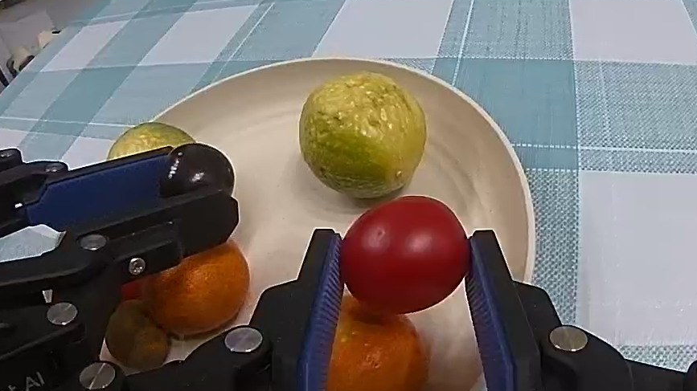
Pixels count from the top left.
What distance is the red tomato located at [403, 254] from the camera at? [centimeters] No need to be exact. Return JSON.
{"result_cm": 11}
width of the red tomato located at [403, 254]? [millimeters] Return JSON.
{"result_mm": 30}
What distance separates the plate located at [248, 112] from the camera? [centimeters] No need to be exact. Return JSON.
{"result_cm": 24}
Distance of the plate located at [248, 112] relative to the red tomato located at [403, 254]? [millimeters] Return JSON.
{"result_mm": 160}
